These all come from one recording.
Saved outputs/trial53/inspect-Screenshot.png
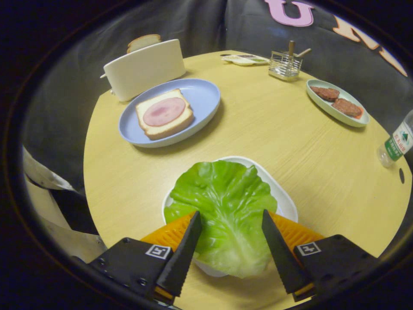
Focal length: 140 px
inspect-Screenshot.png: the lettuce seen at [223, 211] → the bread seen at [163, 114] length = 20 centimetres
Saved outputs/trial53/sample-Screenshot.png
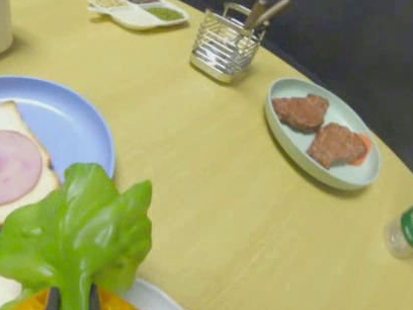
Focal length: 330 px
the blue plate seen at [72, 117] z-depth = 31 centimetres
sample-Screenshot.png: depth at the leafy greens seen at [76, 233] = 14 centimetres
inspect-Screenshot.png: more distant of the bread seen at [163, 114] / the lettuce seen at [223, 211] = the bread
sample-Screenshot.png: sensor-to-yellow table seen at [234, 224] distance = 32 centimetres
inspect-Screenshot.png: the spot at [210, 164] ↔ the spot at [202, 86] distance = 22 centimetres
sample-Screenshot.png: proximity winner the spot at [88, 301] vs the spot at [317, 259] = the spot at [88, 301]
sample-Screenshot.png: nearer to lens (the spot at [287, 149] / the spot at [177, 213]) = the spot at [177, 213]
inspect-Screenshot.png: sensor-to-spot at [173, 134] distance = 22 centimetres
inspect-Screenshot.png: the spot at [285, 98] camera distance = 26 centimetres
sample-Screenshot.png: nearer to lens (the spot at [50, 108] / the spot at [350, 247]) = the spot at [50, 108]
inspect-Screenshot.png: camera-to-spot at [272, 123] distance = 22 centimetres
